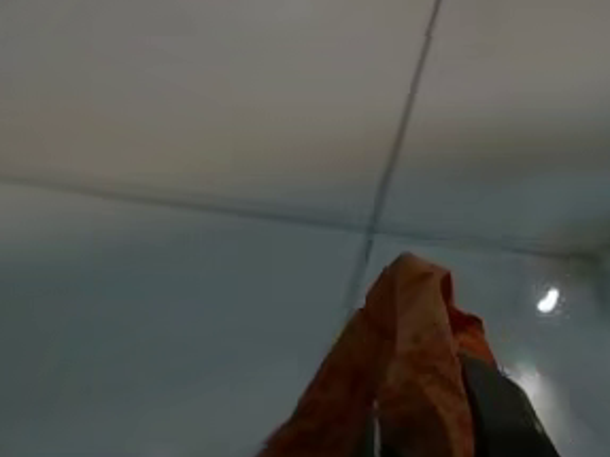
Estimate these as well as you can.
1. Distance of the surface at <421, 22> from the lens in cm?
About 72.4 centimetres from the camera.
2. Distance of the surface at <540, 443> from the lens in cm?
About 8.2 centimetres from the camera.
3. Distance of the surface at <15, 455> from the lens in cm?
About 86.6 centimetres from the camera.
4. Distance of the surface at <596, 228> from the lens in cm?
About 84.3 centimetres from the camera.
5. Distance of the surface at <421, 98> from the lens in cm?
About 75.5 centimetres from the camera.
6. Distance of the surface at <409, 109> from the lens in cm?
About 76.1 centimetres from the camera.
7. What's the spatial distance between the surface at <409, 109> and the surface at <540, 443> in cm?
About 69.5 centimetres apart.
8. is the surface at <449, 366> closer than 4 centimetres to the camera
No.
